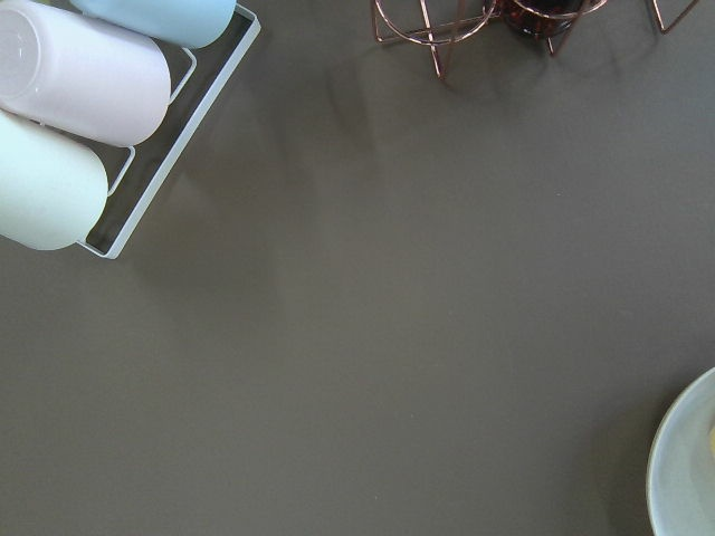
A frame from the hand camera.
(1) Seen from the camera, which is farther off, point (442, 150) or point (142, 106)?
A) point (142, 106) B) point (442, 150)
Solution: B
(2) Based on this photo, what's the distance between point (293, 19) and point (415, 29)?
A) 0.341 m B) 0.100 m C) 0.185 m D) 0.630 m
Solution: B
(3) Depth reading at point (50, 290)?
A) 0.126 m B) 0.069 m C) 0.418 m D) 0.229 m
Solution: C
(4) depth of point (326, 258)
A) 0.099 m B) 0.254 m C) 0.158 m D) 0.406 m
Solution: D
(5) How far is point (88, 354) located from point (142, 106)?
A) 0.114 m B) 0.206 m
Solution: B
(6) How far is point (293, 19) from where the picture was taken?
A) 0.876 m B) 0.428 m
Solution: B
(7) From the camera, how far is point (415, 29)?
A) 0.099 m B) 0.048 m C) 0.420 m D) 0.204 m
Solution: C
